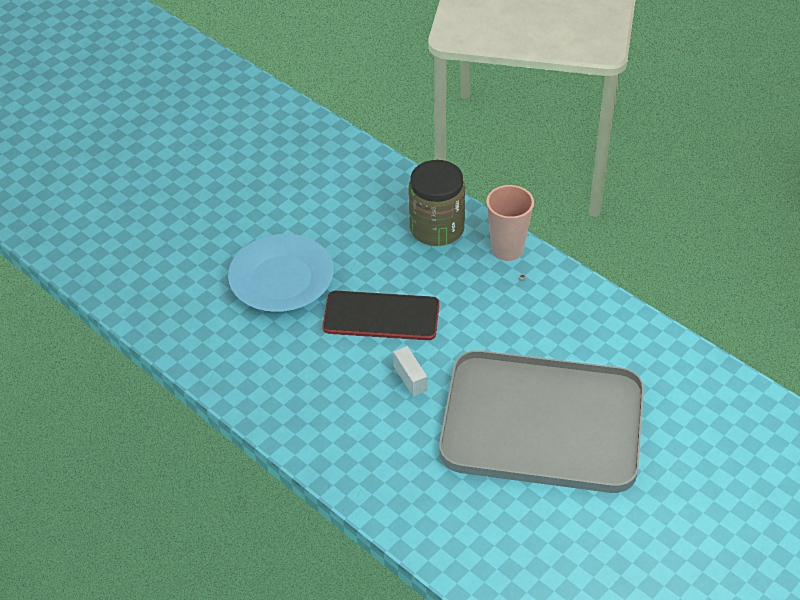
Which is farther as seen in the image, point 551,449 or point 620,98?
point 620,98

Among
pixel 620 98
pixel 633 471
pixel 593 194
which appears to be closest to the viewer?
pixel 633 471

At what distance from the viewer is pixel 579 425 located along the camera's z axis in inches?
66.49

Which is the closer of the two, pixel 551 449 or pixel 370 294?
pixel 551 449

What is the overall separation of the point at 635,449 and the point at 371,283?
1.458 feet

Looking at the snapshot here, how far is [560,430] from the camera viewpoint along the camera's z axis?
1.684 m

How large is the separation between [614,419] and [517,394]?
129 mm

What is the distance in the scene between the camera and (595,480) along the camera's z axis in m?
1.633

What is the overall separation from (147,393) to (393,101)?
109.7 cm

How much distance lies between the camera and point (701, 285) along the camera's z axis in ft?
9.991

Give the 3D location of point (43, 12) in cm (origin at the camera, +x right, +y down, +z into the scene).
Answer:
(-62.0, -50.0, 230.0)

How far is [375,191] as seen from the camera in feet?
6.515

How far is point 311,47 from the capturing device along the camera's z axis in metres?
3.660

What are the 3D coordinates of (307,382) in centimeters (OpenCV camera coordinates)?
(-12.2, 10.9, 174.9)

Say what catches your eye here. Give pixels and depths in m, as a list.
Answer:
- cup [509,220]: 1.811 m
- jar [436,203]: 1.841 m

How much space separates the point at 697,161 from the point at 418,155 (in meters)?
0.701

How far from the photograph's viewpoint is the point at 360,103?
3.498 metres

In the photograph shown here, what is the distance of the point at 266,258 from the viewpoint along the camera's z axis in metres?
1.893
